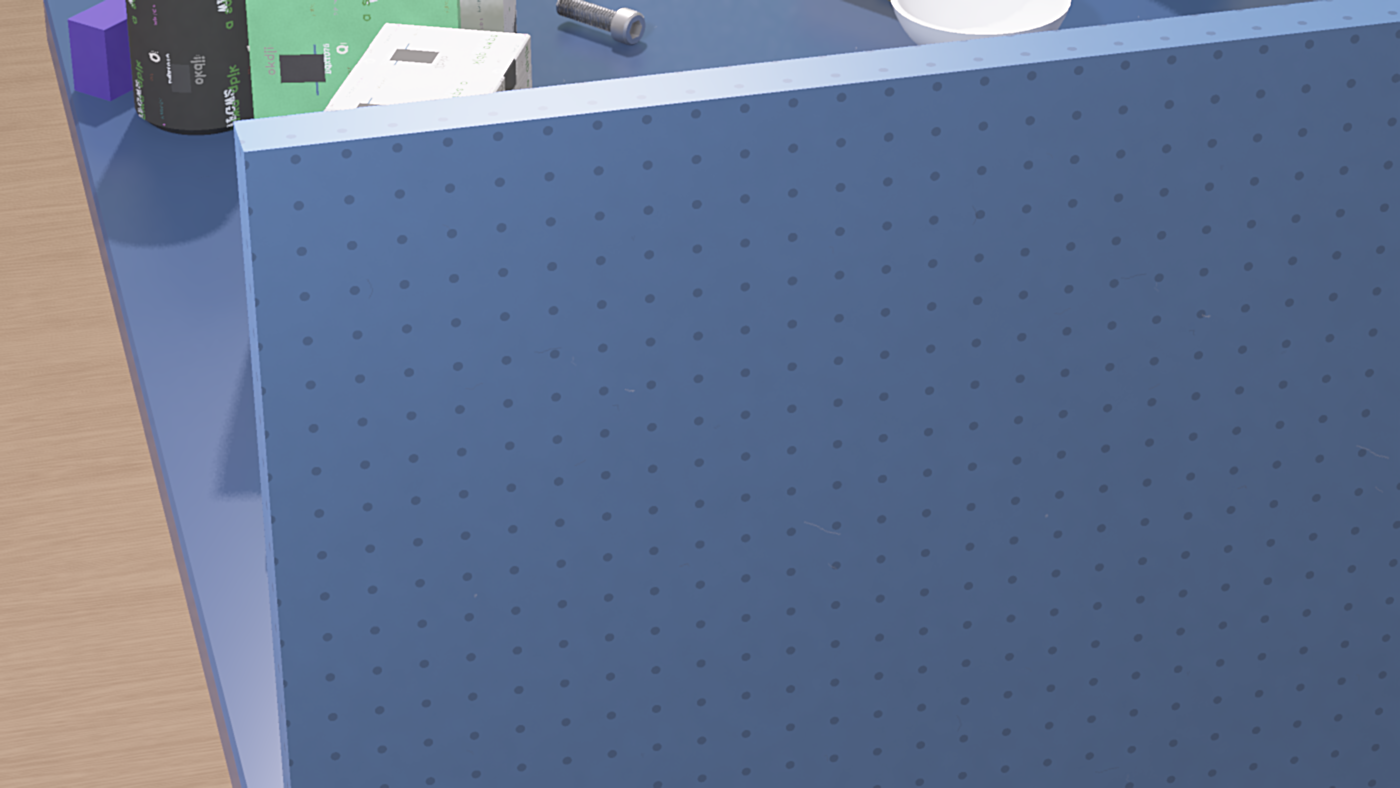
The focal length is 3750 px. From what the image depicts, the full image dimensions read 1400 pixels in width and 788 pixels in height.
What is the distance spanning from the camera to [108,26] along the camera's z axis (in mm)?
1962

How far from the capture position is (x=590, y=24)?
2.046 m

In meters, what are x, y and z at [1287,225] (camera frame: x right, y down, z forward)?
(0.175, -0.050, 1.115)

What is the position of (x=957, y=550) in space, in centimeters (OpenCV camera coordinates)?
(7.8, 4.8, 114.1)

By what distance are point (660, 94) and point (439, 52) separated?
58.9 centimetres

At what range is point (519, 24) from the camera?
6.764 ft

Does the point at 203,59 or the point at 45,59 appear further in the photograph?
the point at 45,59

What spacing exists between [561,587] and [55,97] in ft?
9.933

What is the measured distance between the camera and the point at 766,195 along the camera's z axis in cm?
106.6

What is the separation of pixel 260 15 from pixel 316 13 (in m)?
0.026

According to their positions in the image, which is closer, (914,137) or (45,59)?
(914,137)

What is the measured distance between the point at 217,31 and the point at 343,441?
873 millimetres

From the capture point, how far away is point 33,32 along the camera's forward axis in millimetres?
4197

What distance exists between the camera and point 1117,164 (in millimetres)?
1090

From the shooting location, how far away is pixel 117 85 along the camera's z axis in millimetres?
1979

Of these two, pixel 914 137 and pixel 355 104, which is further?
pixel 355 104

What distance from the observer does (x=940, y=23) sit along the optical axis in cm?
204.0
